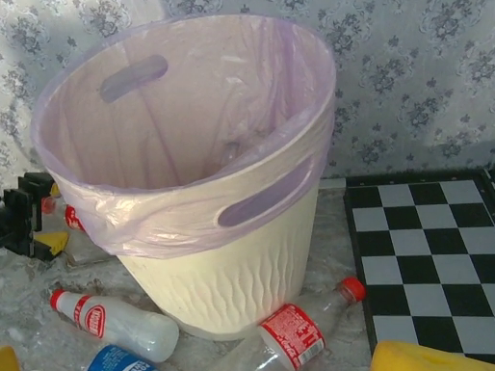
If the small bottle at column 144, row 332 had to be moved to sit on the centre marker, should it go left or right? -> Right
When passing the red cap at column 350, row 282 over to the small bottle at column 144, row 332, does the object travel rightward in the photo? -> No
